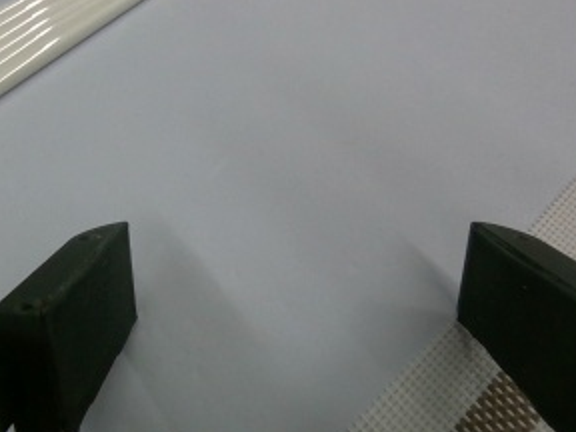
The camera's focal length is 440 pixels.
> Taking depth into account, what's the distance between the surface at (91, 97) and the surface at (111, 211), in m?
About 0.042 metres apart.
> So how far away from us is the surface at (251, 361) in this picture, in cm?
The depth is 9.7 centimetres.
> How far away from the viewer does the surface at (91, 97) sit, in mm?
130 millimetres from the camera.
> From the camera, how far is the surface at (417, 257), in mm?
Close to 112 millimetres.
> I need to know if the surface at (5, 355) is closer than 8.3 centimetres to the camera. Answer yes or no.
Yes
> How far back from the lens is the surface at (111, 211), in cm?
Roughly 11.3 centimetres.
